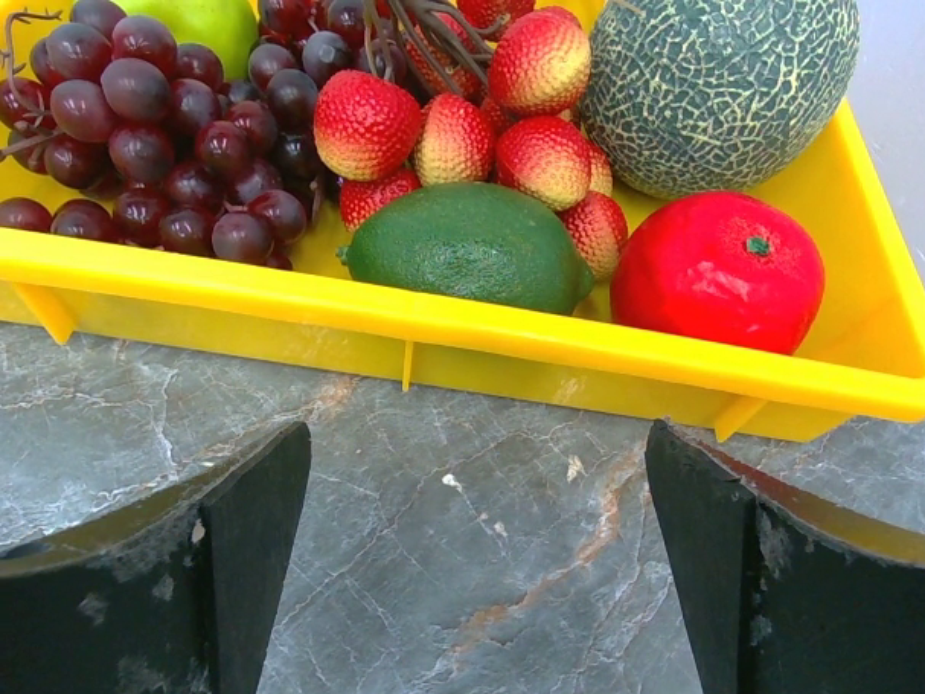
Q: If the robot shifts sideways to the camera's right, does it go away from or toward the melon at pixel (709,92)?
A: Toward
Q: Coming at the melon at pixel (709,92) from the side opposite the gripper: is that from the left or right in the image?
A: Right
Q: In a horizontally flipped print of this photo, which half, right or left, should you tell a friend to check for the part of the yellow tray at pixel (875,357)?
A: Left
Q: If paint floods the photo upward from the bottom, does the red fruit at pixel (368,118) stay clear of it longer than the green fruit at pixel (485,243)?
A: Yes
